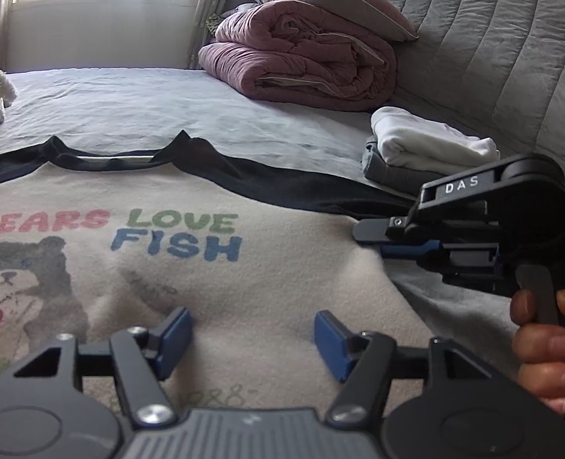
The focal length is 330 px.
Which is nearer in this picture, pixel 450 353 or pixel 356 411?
pixel 356 411

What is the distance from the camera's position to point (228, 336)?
0.482 ft

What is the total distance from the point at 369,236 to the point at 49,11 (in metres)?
2.63

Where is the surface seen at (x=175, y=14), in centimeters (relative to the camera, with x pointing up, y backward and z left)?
(155.0, -192.6, 72.5)

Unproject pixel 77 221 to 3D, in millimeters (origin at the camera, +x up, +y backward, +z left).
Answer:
(6, -199, 141)

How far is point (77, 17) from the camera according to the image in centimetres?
164.6

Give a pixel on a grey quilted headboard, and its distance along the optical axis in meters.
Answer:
(499,42), 0.650 meters

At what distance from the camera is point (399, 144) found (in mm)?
394

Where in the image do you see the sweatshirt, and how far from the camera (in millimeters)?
[175, 281], 169 millimeters

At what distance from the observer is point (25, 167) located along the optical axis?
0.24 m

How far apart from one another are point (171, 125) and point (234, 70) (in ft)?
1.65

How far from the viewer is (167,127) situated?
17.50 inches

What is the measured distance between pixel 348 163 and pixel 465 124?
1.727 ft

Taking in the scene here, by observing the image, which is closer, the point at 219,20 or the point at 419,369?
the point at 419,369

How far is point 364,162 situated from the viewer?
1.459 ft

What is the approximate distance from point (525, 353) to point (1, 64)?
2796 millimetres

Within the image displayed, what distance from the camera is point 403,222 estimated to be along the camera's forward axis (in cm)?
20.0

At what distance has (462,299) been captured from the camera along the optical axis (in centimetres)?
22.1

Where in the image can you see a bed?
[149, 103]

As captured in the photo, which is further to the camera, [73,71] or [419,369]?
[73,71]
